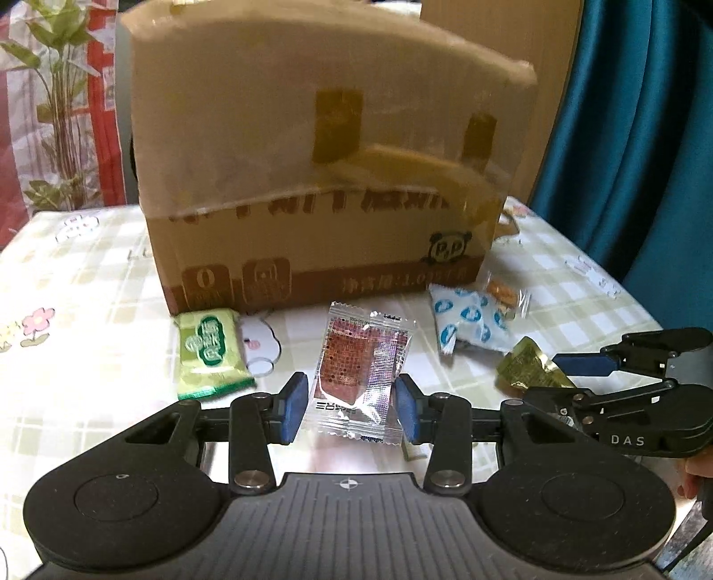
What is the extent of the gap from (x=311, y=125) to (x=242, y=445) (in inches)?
6.78

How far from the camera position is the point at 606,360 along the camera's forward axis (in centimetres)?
20.6

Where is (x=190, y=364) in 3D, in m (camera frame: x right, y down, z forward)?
(-0.121, 0.046, 0.215)

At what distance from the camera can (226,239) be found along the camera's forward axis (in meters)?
0.209

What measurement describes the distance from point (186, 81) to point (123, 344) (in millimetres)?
211

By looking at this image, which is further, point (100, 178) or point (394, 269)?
point (100, 178)

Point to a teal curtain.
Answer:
[637,133]

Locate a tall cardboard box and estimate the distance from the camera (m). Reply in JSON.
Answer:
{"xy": [325, 178], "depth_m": 0.202}

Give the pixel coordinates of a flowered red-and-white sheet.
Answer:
[58, 111]

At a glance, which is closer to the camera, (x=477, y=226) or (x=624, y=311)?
(x=477, y=226)

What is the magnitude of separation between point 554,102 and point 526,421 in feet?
2.372

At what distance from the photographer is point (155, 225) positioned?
0.594 ft

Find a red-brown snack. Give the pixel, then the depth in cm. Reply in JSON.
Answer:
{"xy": [361, 374], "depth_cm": 15.2}

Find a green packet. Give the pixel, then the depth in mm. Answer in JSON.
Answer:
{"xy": [209, 352], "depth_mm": 225}

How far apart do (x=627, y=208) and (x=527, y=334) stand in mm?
472

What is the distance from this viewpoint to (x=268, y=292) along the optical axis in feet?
0.829

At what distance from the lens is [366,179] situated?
0.694 ft

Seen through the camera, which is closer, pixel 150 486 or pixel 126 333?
pixel 150 486

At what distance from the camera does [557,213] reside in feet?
2.073

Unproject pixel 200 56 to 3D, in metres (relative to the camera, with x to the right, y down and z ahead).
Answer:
(-0.083, -0.127, 0.126)

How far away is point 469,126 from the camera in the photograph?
0.206m

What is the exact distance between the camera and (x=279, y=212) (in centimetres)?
20.8
